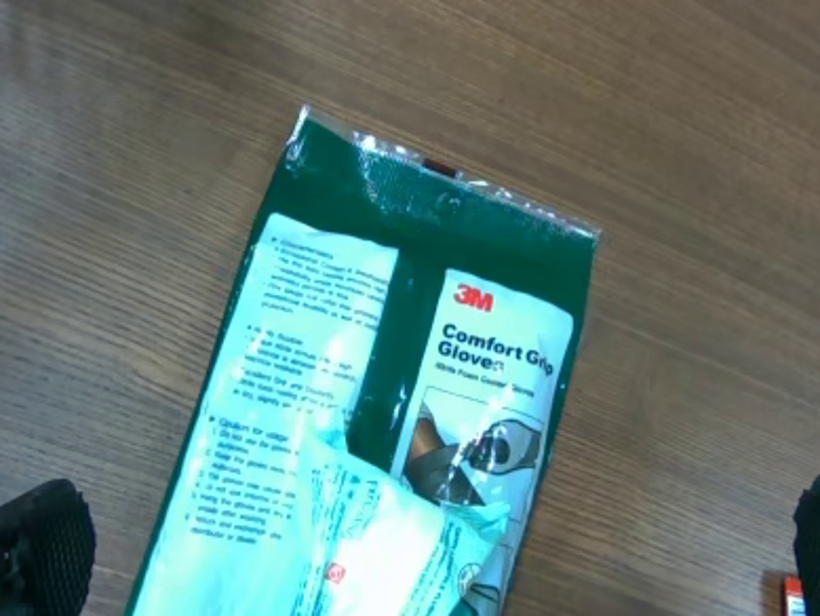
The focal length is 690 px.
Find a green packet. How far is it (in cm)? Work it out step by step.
Pixel: (397, 347)
Edge pixels: (207, 377), (535, 486)
Span in pixels = √((535 - 207)² + (486 - 377)²) = 346 px
Physical span ≈ 12.7 cm
Depth = focal length · physical span / span in pixels = 690 · 12.7 / 346 = 25.3 cm
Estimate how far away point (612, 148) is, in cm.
32.1
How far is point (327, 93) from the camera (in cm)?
28.5
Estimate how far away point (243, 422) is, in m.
0.24
